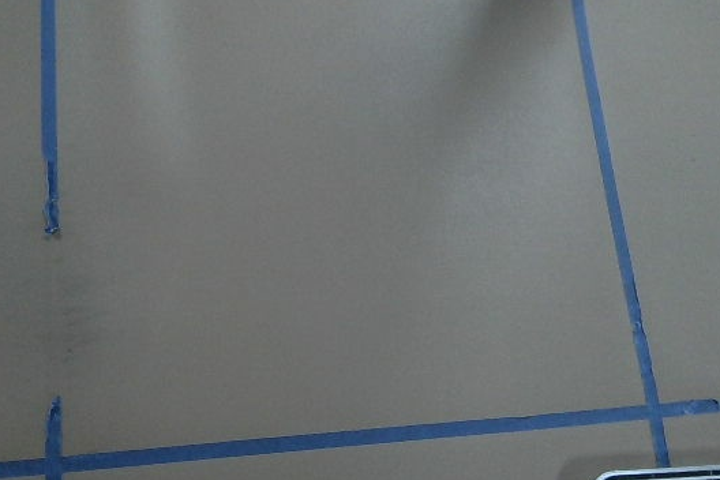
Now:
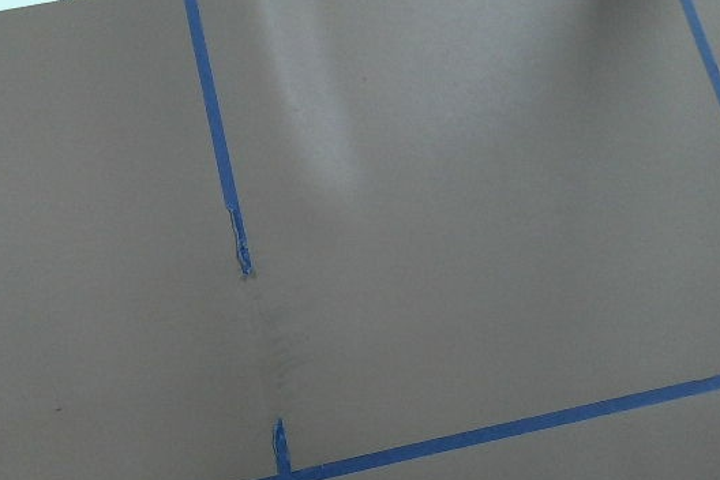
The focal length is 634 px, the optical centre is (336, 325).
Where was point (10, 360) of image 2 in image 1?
out of view
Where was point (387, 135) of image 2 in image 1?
[238, 108]
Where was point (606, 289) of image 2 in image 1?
[440, 308]
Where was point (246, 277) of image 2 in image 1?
[49, 237]
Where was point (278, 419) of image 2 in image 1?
[56, 397]
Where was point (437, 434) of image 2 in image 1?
[230, 436]
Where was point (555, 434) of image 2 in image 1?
[357, 453]
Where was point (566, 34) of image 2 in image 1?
[450, 34]
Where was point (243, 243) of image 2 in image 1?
[53, 199]
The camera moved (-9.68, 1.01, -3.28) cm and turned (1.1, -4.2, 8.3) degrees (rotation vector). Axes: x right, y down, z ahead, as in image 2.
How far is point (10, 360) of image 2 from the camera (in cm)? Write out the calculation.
Match in image 1: out of view, so can't triangulate
Depth ≈ 44.4 cm
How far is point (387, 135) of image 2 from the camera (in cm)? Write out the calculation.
Match in image 1: (238, 108)
Lens distortion: small
Corrected for the turn = (238, 108) rotated by (-1.1, 4.2, -8.3) degrees = (257, 136)
Parallax in x = 257 - 387 = -130 px
Pixels from centre = 257 - 336 = -79 px
Depth = (focal length · move right - pixels from centre · move ahead) / parallax = (634 · (-9.68) - (-79) · (-3.28)) / (-130) = (-6137.12 - 259.12) / (-130) = -6396.24 / (-130) = 49.2 cm
